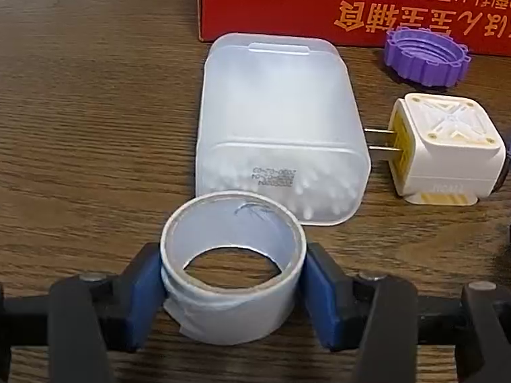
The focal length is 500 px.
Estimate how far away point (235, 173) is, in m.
0.175
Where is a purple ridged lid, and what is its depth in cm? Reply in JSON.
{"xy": [423, 57], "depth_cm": 27.7}
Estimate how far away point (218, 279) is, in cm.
16.3
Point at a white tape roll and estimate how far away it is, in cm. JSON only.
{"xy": [247, 221], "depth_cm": 16.8}
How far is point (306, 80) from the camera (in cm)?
20.6
